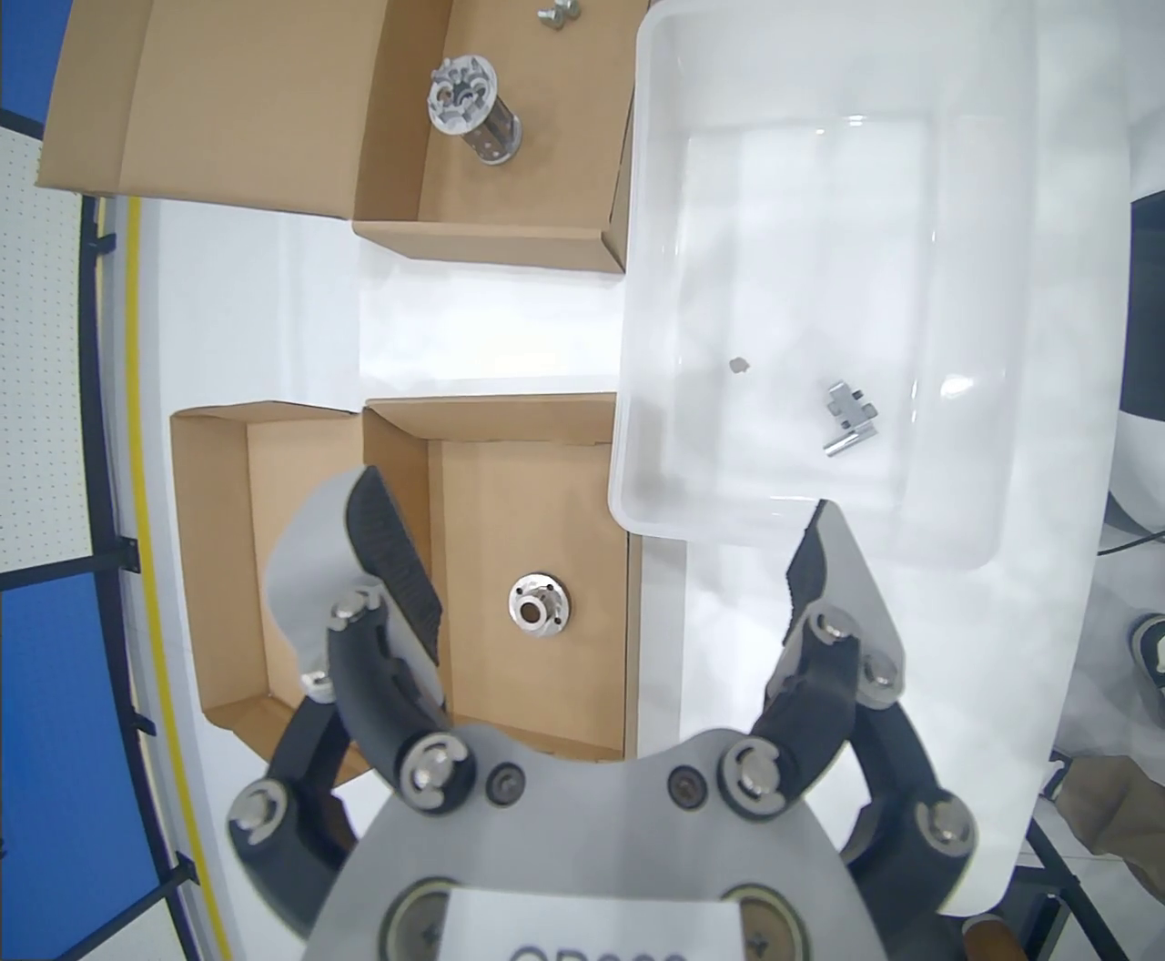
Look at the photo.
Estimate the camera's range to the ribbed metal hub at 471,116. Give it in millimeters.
295 mm.

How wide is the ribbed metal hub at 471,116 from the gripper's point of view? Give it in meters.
0.049 m.

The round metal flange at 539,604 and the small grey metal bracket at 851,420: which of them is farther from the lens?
The round metal flange.

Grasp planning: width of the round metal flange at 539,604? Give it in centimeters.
5.4 cm.

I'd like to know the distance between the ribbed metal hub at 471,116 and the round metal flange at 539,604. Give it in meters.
0.366 m.

